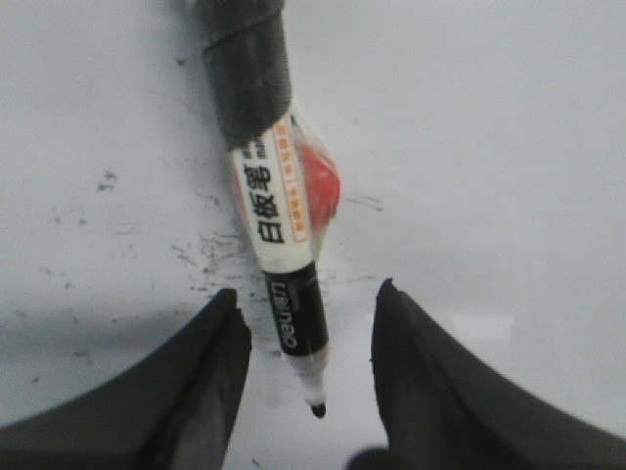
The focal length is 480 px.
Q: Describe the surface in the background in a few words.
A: A pale surface with dark specks
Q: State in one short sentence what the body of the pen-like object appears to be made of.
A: It appears to be made of plastic.
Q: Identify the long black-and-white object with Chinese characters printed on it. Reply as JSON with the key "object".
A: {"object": "whiteboard marker"}
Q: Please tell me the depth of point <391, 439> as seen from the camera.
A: Roughly 108 mm.
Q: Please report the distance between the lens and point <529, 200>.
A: Roughly 148 mm.
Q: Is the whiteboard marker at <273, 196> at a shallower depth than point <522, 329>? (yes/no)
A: Yes.
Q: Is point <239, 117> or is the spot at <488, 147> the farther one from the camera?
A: The spot at <488, 147>.
